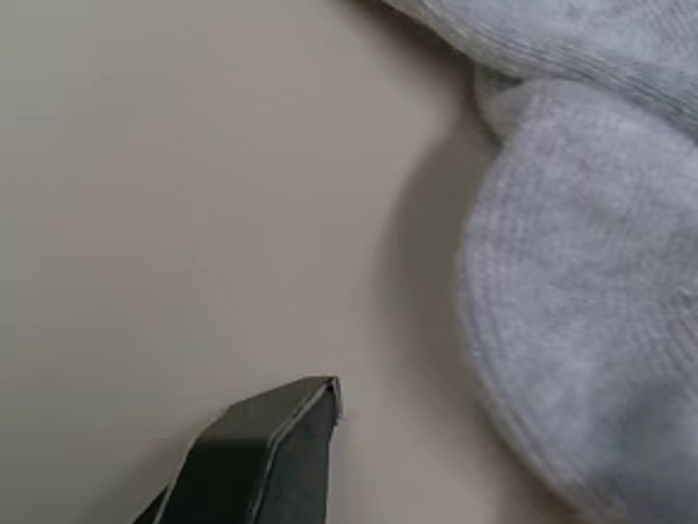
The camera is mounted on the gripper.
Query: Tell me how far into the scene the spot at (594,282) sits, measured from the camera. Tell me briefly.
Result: Seen from the camera, the spot at (594,282) lies at a depth of 0.112 meters.
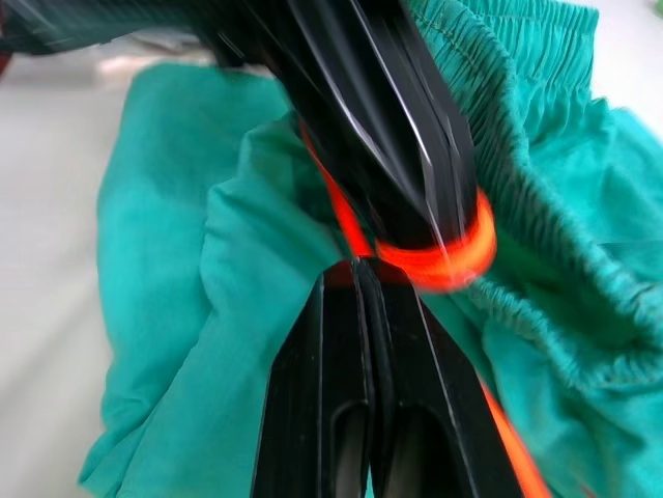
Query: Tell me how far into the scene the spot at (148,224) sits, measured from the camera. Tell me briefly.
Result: Seen from the camera, the spot at (148,224) lies at a depth of 0.143 meters.
